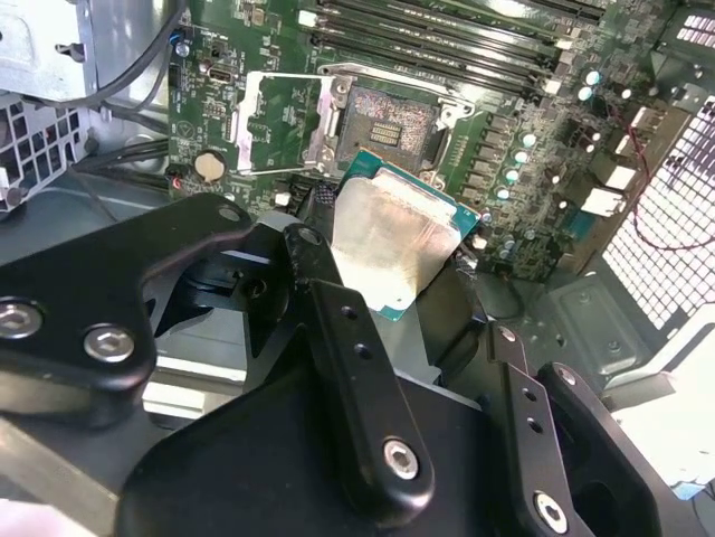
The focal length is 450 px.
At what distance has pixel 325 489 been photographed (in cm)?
6.1

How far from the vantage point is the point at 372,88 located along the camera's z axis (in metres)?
0.277

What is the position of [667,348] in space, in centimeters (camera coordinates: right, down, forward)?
(15.9, 4.2, 22.3)

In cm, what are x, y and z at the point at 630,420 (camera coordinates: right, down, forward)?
(14.7, 8.2, 23.4)

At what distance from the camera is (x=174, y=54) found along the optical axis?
0.271 m

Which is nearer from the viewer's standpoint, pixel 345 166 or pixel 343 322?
pixel 343 322

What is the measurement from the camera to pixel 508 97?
280mm

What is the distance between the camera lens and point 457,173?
31.1 cm

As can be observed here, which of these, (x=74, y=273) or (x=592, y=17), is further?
(x=592, y=17)

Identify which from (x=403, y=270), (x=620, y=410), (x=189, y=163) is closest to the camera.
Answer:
(x=403, y=270)

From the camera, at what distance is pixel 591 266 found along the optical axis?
311 millimetres

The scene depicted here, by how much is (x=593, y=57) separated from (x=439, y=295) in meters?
0.217

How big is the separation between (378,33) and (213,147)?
0.432 feet

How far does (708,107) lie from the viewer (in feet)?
0.792

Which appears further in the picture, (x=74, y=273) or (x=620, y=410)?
(x=620, y=410)

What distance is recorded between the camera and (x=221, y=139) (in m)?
0.301

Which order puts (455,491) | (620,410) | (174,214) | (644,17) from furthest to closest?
(644,17), (620,410), (174,214), (455,491)

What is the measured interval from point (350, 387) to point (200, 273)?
0.162 ft

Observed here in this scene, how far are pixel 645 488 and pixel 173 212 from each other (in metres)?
0.111

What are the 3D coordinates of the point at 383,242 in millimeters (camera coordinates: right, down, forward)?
(9, -8, 143)

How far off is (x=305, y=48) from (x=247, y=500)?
267 mm

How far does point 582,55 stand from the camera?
26.5 cm
